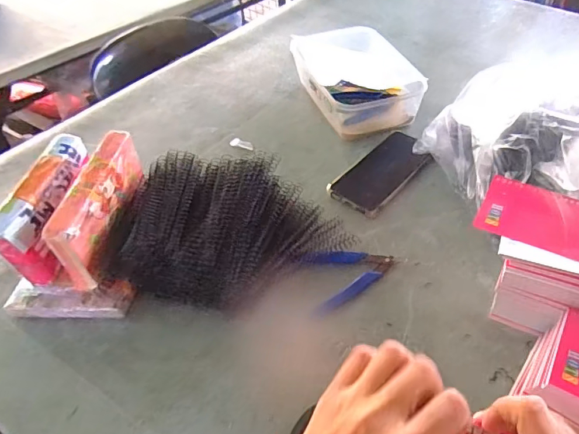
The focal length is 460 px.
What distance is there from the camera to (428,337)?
462mm

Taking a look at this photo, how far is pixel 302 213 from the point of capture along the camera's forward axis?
1.905ft

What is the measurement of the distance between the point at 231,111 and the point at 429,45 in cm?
46.2

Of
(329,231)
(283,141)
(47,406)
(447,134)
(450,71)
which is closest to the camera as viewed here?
(47,406)

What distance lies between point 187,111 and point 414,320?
1.748 feet

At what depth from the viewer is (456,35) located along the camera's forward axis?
968 millimetres

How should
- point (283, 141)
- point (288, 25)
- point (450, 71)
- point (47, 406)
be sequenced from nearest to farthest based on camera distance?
point (47, 406) → point (283, 141) → point (450, 71) → point (288, 25)

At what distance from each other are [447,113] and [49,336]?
0.559 meters

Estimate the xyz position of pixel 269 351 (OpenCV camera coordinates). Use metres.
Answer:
(-0.018, 0.136, 0.472)

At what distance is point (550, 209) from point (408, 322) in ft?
0.621

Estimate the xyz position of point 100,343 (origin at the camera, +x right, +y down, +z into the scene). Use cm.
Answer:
(-18.7, 12.9, 51.3)

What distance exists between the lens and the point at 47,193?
53.0 centimetres

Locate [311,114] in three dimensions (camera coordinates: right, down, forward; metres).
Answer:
(0.041, -0.173, 0.774)

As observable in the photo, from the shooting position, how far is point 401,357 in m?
0.253

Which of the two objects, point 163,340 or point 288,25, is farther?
point 288,25

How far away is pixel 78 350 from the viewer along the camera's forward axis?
51.1cm

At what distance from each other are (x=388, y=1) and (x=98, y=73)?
707 millimetres

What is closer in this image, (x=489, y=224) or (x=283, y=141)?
(x=489, y=224)

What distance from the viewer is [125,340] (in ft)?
1.673

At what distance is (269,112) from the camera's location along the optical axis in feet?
2.602

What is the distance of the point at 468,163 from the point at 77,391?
20.61 inches

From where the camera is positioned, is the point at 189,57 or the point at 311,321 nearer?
the point at 311,321

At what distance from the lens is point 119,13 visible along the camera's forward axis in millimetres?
1941
